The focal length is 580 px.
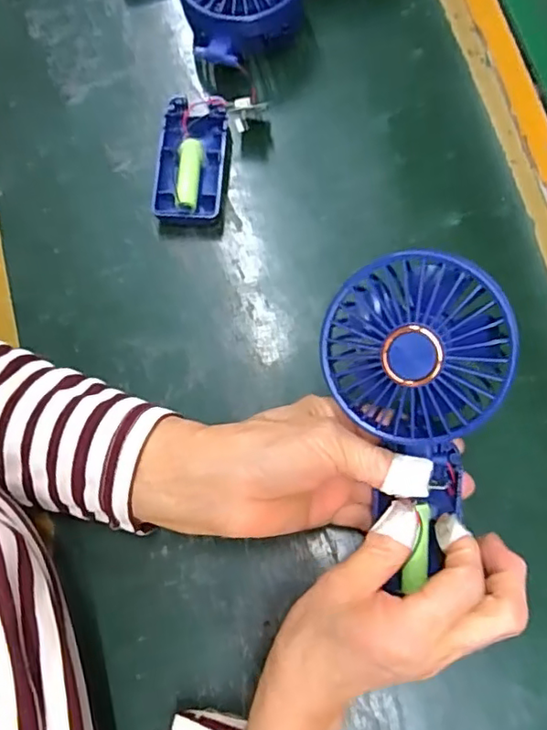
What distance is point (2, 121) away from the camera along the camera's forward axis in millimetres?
462

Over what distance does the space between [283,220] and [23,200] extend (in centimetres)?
18.3

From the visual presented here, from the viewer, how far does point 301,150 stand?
17.30 inches

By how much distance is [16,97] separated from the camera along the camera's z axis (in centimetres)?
46.6

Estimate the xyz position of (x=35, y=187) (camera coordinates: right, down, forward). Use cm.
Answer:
(-16.5, -12.0, 43.7)

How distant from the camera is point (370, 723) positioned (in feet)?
0.975

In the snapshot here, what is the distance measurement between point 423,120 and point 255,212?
139 mm

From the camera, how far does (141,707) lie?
30.9 centimetres

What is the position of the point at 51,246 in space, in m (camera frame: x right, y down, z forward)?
(-0.150, -0.077, 0.419)

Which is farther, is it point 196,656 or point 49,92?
point 49,92

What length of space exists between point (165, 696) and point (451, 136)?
1.341 ft

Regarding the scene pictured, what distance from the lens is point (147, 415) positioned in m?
0.288

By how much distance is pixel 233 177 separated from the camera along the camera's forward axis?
43.1 cm

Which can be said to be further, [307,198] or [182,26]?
[182,26]

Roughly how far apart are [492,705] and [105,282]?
356mm

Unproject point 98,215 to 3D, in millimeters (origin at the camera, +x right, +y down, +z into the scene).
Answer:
(-119, -99, 423)

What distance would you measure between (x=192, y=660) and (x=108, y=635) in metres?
0.052

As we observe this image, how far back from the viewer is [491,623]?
240 mm

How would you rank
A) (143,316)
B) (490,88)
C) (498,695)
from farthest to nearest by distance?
(490,88)
(143,316)
(498,695)

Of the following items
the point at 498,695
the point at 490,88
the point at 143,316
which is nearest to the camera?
the point at 498,695

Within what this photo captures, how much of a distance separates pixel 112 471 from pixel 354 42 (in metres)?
0.376

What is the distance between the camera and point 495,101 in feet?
1.417

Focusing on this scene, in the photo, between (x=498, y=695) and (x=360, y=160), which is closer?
(x=498, y=695)
